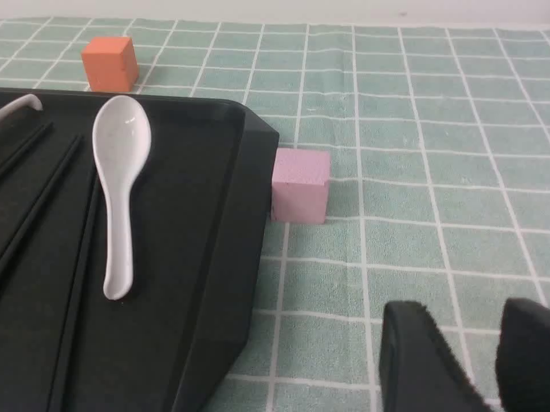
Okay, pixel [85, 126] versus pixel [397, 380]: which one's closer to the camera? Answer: It looks like pixel [397, 380] is nearer.
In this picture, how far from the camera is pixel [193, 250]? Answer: It's roughly 12.0 inches from the lens.
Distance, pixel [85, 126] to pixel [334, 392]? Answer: I get 11.0 inches.
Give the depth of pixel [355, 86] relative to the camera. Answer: 18.3 inches from the camera.
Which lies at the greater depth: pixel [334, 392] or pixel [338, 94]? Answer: Pixel [338, 94], it's more distant.
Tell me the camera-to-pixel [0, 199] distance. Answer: Roughly 13.2 inches.
